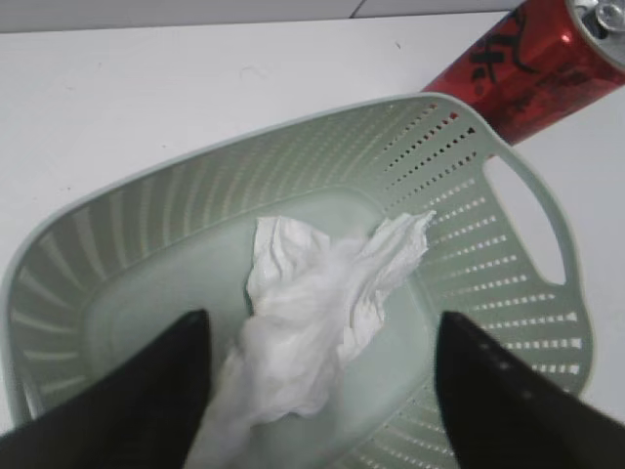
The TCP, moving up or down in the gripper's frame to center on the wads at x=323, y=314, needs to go 59 mm down.
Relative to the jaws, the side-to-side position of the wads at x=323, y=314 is 3 mm right.
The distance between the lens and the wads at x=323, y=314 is 243 mm.
